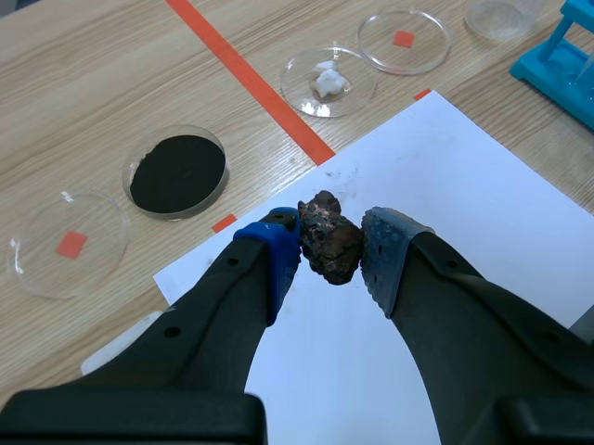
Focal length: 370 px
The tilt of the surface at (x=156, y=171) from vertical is 87 degrees.
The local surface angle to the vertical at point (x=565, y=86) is 87 degrees.
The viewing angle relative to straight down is 26 degrees.
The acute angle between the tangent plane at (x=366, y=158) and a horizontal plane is 0 degrees.
